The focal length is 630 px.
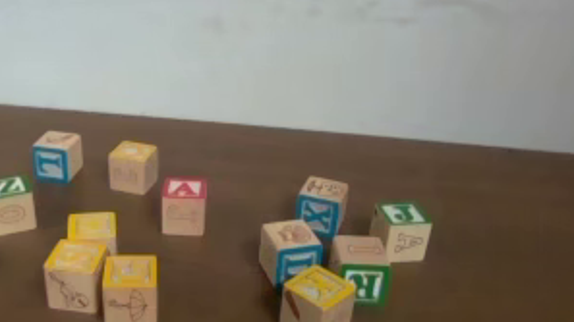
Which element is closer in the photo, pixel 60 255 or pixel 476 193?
pixel 60 255

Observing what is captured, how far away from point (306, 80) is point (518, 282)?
272mm

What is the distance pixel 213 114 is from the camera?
2.078 ft

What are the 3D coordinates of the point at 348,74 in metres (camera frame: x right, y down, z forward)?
(0.055, -0.081, 0.611)

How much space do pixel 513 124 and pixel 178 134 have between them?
317 millimetres

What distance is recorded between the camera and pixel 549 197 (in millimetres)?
558

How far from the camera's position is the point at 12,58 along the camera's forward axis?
1.999 ft

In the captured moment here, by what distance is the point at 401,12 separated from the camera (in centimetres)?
58.2

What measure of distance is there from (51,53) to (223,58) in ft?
0.570

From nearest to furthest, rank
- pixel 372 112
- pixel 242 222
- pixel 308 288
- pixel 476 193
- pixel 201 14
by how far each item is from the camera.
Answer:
pixel 308 288 < pixel 242 222 < pixel 476 193 < pixel 201 14 < pixel 372 112

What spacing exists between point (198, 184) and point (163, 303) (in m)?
0.102

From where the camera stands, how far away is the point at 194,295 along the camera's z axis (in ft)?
1.268

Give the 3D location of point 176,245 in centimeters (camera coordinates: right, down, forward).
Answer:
(-7.8, 6.0, 43.3)

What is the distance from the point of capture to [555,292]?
43.4cm

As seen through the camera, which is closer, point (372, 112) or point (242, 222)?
point (242, 222)

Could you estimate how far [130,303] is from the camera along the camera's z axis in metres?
0.347

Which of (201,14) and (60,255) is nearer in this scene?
(60,255)

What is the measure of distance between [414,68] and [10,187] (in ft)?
1.235

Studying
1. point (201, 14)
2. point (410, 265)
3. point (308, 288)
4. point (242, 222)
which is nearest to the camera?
point (308, 288)

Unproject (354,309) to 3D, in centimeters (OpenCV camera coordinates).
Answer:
(4.0, 9.2, 39.4)

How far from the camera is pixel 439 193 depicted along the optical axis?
54.3 cm

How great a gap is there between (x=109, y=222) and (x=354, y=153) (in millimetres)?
274

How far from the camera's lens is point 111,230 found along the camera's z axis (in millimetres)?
388
